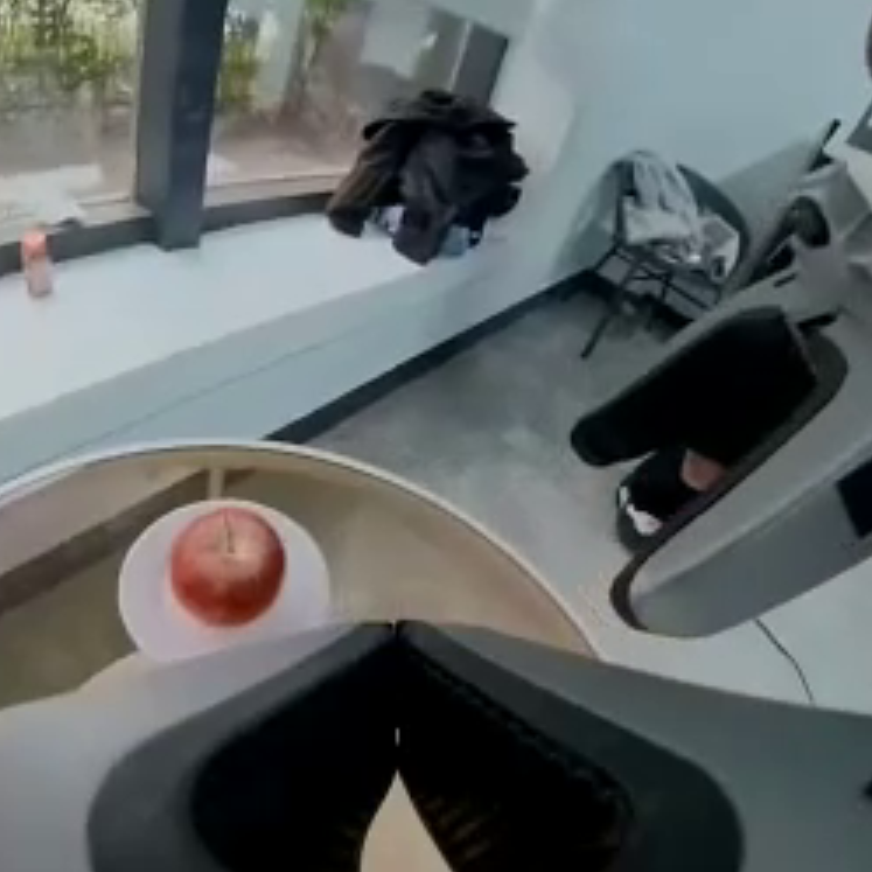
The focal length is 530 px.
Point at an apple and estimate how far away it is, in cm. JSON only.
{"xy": [225, 565], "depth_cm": 34.3}
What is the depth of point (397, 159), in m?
1.279
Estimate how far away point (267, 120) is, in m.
1.135
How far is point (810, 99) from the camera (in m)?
1.770
